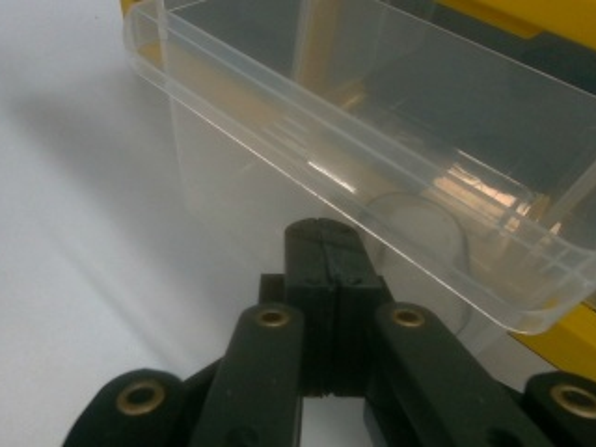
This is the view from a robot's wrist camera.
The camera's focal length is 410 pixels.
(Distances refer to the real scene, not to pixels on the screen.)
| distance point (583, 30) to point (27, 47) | 12.2 inches |
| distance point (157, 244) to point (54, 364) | 2.5 inches |
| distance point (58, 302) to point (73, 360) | 1.0 inches |
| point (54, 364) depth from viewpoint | 5.7 inches |
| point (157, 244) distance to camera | 7.2 inches |
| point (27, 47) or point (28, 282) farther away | point (27, 47) |
